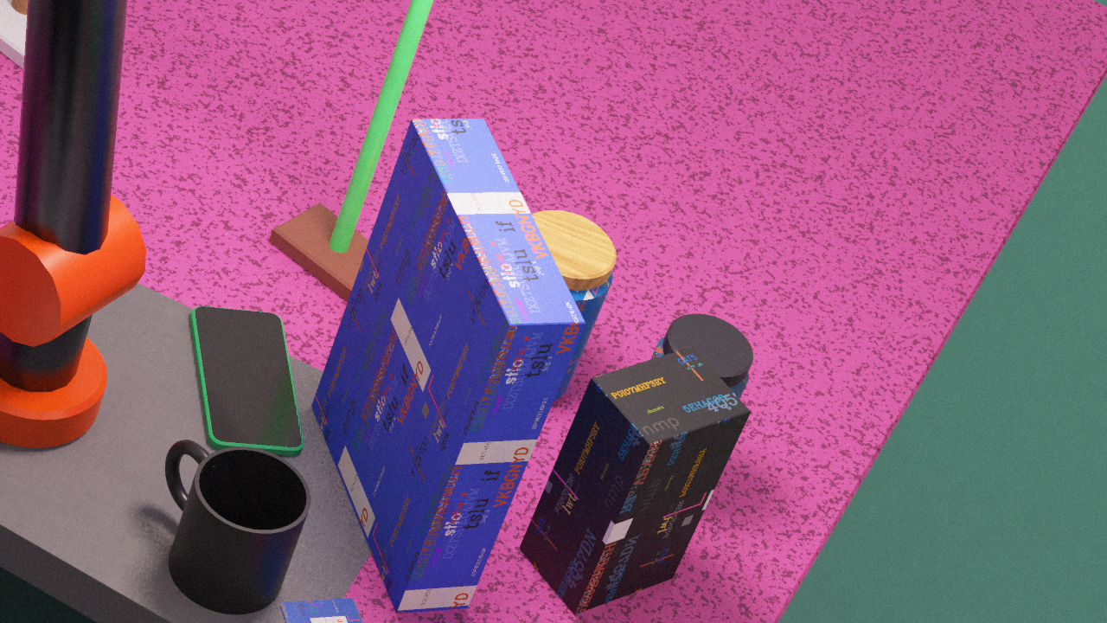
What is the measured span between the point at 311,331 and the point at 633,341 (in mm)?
260

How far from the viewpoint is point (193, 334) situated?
7.548 ft

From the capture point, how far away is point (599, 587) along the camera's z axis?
2205 mm

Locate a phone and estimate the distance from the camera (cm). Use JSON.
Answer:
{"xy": [246, 380], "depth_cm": 227.5}

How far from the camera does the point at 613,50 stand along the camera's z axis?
8.948ft

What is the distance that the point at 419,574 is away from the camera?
2.139m

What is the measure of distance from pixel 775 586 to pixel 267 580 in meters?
0.397

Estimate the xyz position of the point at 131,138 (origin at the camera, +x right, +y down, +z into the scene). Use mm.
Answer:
(-324, -132, 2448)

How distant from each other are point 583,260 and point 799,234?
1.224 ft

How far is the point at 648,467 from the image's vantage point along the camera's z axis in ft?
6.971

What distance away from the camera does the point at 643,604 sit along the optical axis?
2.240 m

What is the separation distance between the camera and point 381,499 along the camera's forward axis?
7.143 feet

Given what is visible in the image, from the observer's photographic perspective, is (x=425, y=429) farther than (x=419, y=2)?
No

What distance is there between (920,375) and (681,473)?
0.420 meters

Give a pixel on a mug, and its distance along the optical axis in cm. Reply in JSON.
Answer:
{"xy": [234, 525], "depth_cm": 206.4}

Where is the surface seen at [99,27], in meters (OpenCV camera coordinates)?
(-0.284, -0.178, 1.994)

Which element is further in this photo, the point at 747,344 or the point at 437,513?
the point at 747,344

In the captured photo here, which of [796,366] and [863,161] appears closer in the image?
[796,366]

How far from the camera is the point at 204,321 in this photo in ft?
7.570
